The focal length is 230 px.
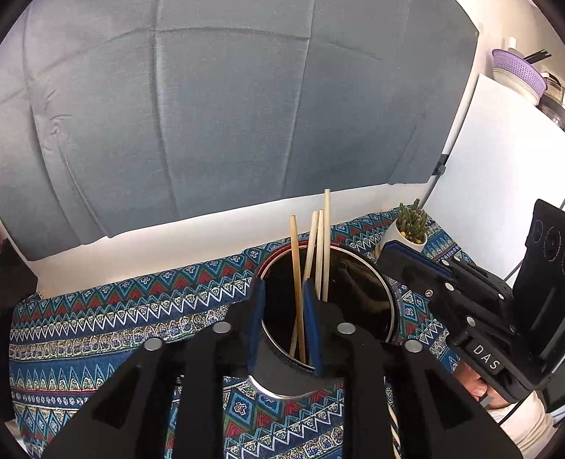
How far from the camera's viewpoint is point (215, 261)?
33.8 centimetres

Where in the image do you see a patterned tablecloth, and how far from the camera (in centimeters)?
[99,321], 22.0 centimeters

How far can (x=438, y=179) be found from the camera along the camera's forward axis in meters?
0.698

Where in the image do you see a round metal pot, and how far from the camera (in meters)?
[391,306], 0.144 meters

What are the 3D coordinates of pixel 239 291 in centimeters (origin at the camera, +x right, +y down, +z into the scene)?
(-6.0, 8.6, 30.2)

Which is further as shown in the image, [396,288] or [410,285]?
[396,288]

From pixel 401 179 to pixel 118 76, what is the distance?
2.284ft

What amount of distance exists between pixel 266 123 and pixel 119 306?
0.345 metres

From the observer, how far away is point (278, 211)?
46.4cm

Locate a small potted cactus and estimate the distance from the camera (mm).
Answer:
(410, 225), 332 mm

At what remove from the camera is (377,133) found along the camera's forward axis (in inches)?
16.68

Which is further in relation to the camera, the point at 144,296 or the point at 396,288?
the point at 396,288

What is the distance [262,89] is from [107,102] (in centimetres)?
21.3

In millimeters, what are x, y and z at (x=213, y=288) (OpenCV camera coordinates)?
(-97, 83, 300)

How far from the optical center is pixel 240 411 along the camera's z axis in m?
0.189

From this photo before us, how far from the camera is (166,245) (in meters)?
0.392

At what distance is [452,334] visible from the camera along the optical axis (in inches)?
3.32

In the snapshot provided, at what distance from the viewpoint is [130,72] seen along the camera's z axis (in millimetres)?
173

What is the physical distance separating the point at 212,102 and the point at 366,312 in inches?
11.85

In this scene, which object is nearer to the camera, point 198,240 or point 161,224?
point 161,224
